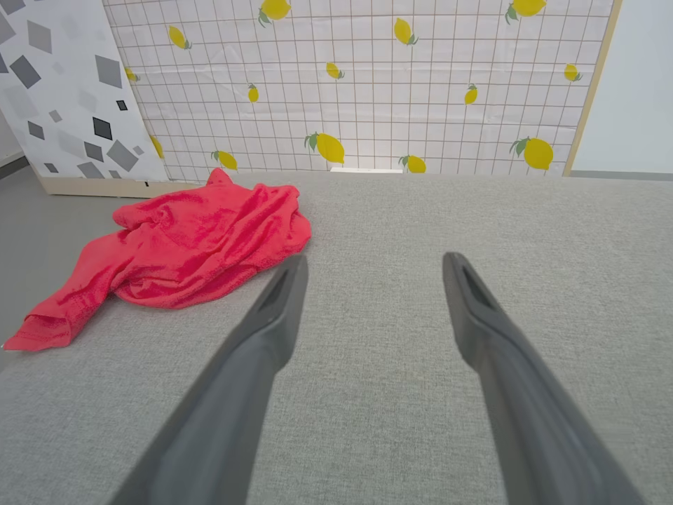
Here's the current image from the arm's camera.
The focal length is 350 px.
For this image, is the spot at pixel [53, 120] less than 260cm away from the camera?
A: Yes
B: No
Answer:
A
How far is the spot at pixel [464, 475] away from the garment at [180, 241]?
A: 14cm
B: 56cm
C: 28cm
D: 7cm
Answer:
C
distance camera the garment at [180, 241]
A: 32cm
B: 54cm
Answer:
A
